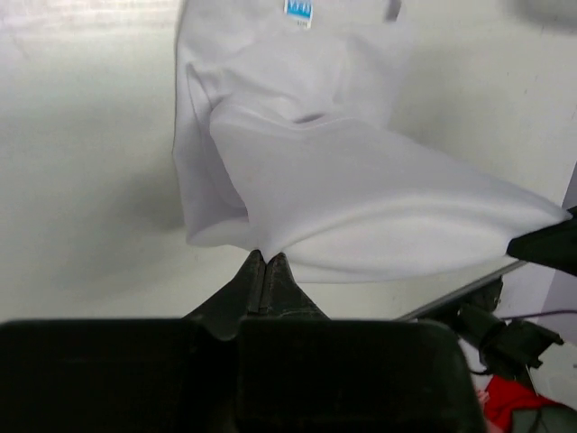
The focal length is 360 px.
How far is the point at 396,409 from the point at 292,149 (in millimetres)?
208

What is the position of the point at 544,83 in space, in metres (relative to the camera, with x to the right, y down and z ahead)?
(0.346, -0.180, 0.462)

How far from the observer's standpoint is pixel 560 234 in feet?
0.696

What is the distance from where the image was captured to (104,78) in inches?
9.43

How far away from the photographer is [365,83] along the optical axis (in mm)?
333

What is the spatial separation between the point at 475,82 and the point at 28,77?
16.87 inches

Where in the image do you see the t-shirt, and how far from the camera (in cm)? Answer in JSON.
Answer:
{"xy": [361, 198], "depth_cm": 16.8}

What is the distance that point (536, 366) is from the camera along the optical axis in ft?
1.487

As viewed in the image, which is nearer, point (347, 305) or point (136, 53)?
point (136, 53)

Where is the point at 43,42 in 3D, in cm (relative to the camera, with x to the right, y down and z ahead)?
(-14.8, -11.0, 21.8)

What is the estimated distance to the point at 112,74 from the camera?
24.1 centimetres

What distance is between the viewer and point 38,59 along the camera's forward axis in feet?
0.721

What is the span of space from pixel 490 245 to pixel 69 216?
295 mm

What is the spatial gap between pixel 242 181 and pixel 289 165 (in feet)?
0.097

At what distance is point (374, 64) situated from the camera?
328mm

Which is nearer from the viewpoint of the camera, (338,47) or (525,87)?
(338,47)

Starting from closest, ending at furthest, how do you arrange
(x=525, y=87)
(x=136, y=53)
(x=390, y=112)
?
(x=136, y=53)
(x=390, y=112)
(x=525, y=87)

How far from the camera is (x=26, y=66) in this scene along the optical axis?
0.219 m
